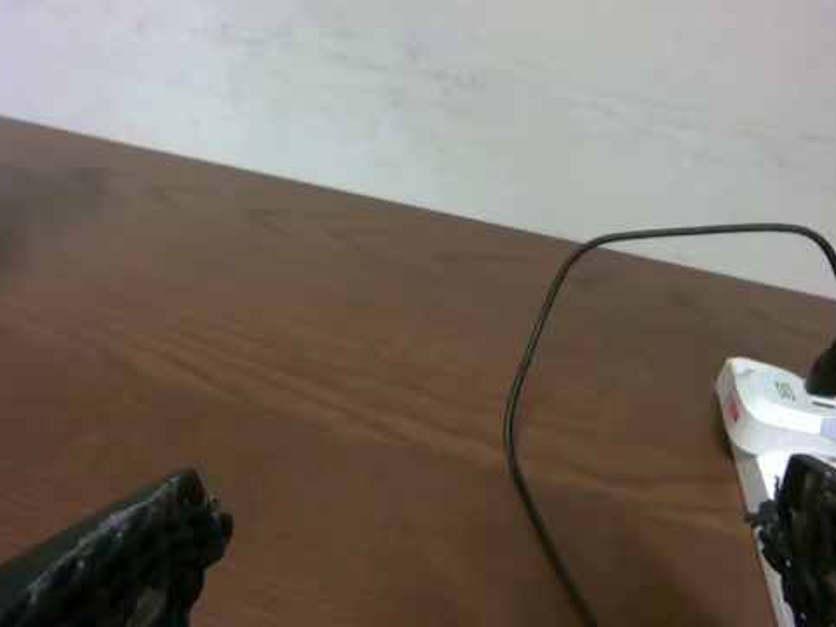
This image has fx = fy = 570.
Along the gripper's pointing direction, the white adapter near [786, 424] lies ahead of the fingertips by 19.2 centimetres.
To be in line with the white adapter near [786, 424], the fingertips should slide 17.2 centimetres right.
